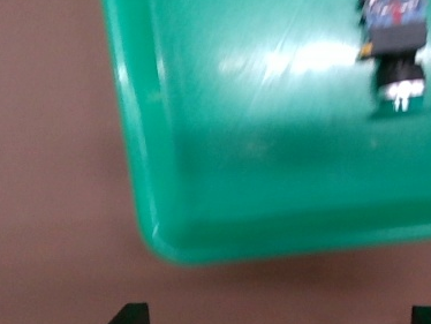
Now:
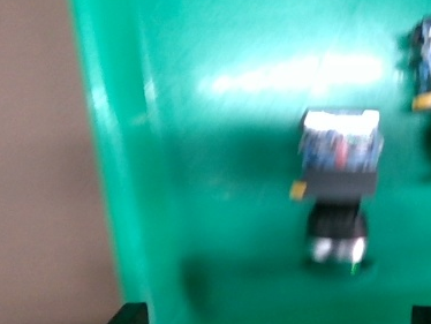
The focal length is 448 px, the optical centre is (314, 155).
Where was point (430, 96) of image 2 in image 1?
[370, 45]
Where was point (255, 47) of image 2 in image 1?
[238, 7]
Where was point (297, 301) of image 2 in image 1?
[269, 210]
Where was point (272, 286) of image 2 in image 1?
[249, 197]
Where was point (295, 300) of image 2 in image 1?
[267, 209]
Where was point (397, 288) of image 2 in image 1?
[348, 203]
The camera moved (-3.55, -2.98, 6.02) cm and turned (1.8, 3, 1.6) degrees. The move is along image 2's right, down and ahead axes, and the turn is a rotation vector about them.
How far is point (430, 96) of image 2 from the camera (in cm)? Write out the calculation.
In image 1: (370, 45)
Lens distortion: small
Corrected for the turn = (370, 45) rotated by (-1.8, -3, -1.6) degrees = (343, 59)
Shift in x = 343 − 430 = -87 px
Pixels from centre = 343 − 314 = 29 px
Depth = (focal length × move right − pixels from centre × move ahead) ÷ shift = (448 × (-3.55) − 29 × 6.02) ÷ (-87) = (-1590.4 − 174.58) ÷ (-87) = -1764.98 ÷ (-87) = 20.3 cm
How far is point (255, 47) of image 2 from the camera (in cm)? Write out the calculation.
In image 1: (238, 7)
Lens distortion: small
Corrected for the turn = (238, 7) rotated by (-1.8, -3, -1.6) degrees = (211, 23)
Shift in x = 211 − 255 = -44 px
Pixels from centre = 211 − 314 = -103 px
Depth = (focal length × move right − pixels from centre × move ahead) ÷ shift = (448 × (-3.55) − (-103) × 6.02) ÷ (-44) = (-1590.4 − (-620.06)) ÷ (-44) = -970.34 ÷ (-44) = 22.1 cm
